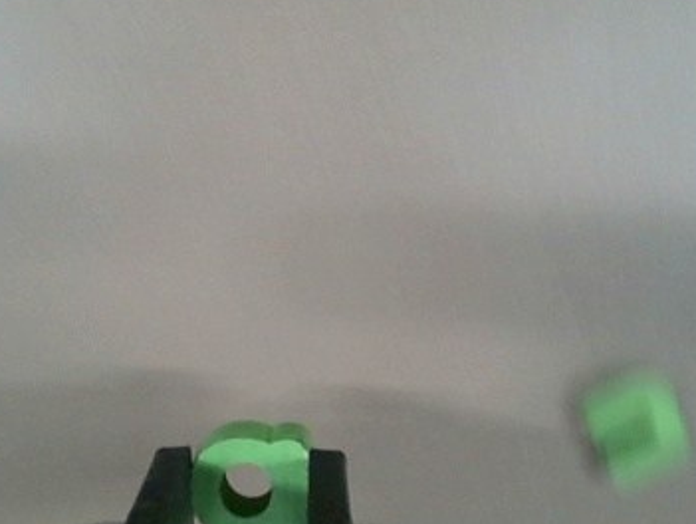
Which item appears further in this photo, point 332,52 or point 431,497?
point 431,497

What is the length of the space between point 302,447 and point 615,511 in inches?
4.56

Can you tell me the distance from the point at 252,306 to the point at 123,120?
59 millimetres

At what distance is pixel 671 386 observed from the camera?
21.5 centimetres

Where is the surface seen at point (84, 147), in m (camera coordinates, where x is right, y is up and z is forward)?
(-0.068, 0.030, 0.194)

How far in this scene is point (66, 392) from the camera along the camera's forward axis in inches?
8.02

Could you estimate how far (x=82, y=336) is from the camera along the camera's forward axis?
20.2 cm

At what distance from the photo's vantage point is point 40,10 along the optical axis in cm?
18.7

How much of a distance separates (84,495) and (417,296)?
106 mm

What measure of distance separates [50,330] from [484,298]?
4.57 inches

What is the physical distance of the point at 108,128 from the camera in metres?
0.193

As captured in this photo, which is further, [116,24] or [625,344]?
[625,344]

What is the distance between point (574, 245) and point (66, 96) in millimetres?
138

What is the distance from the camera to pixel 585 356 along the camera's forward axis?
8.38 inches

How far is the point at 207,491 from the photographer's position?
148mm

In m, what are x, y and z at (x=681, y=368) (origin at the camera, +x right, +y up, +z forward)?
(0.090, -0.029, 0.215)

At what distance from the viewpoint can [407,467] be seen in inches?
8.44

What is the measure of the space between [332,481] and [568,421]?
0.092 m

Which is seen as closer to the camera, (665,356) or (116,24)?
(116,24)

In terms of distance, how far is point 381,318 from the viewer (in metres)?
0.207

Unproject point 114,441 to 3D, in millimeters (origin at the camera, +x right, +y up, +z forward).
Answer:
(-64, -49, 207)
